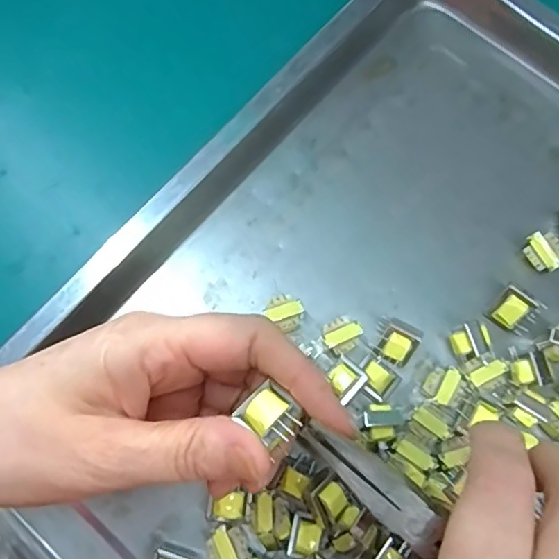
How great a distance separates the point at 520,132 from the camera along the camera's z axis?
29.5 centimetres

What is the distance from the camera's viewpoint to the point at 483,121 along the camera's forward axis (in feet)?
0.979

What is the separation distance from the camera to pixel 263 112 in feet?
0.914

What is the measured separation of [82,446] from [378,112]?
0.227 m

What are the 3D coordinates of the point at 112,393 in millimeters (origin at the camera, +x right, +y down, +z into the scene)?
(-53, 36, 171)

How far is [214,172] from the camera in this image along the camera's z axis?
27.3cm

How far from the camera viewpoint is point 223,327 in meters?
0.177

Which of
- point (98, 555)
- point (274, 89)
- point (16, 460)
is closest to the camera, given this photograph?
point (16, 460)

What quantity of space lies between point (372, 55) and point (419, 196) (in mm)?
86

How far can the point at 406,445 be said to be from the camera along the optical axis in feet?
0.791

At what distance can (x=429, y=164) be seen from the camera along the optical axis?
293 mm

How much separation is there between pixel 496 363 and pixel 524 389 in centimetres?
1.6

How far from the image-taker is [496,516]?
0.149 metres

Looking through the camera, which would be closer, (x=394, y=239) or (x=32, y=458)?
(x=32, y=458)

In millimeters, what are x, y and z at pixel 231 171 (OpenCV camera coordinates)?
(-24, -55, 279)

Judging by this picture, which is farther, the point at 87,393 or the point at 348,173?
the point at 348,173

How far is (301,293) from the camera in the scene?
10.86 inches

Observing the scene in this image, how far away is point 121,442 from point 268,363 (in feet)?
0.169

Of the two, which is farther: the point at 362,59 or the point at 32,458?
the point at 362,59

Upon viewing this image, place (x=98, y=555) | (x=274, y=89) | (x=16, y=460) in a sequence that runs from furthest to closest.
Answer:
(x=274, y=89)
(x=98, y=555)
(x=16, y=460)

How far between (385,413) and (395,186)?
120 mm

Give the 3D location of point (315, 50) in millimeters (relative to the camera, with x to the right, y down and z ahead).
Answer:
(19, -120, 286)

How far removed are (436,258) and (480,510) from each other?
15.2 centimetres
